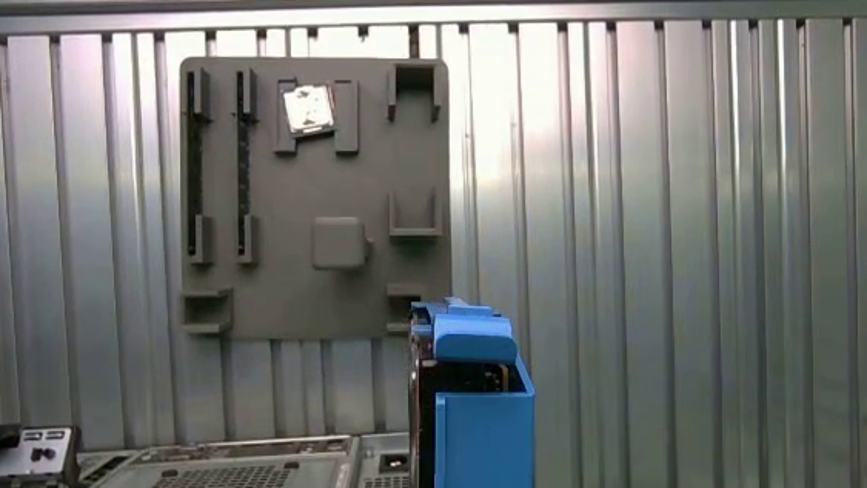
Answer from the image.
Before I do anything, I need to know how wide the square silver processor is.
35mm
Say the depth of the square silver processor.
459mm
